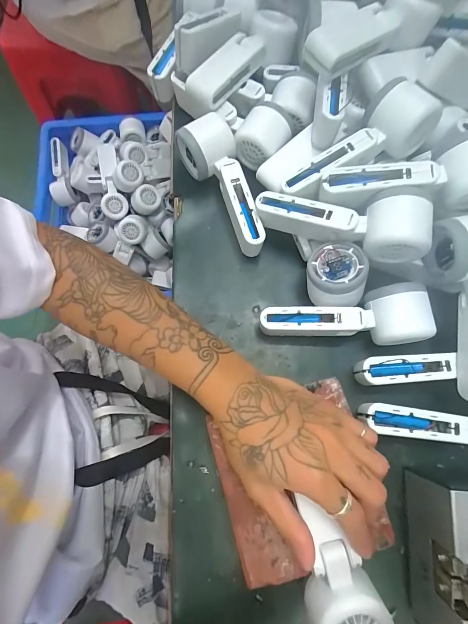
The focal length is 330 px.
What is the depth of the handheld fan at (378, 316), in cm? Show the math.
Opposite edges: (262, 332), (430, 302)
Real span ≈ 17.4 cm
Span in the image = √((430 - 262)² + (332 - 302)²) = 171 px
Distance = focal length × real span / span in the image = 330 × 17.4 / 171 = 33.6 cm
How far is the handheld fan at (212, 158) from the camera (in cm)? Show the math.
Opposite edges: (193, 120), (259, 253)
Real span ≈ 16.7 cm
Span in the image = √((259 - 193)² + (253 - 120)²) = 148 px
Distance = focal length × real span / span in the image = 330 × 16.7 / 148 = 37.2 cm
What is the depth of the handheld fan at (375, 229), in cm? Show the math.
Opposite edges: (262, 224), (432, 229)
Real span ≈ 16.9 cm
Span in the image = √((432 - 262)² + (229 - 224)²) = 170 px
Distance = focal length × real span / span in the image = 330 × 16.9 / 170 = 32.8 cm
